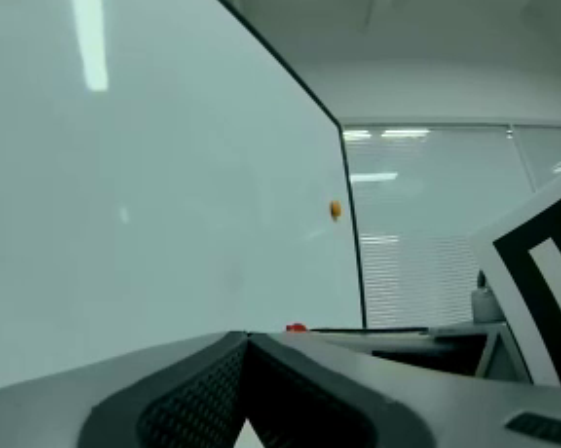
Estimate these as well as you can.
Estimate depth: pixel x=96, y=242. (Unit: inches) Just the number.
6.2
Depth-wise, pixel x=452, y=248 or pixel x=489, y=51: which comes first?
pixel x=452, y=248
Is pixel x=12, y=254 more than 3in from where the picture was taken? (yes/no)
yes
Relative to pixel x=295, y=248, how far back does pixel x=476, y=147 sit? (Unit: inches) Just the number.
55.5
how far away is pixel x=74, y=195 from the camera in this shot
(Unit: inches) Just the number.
5.9
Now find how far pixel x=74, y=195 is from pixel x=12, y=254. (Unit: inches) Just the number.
2.0
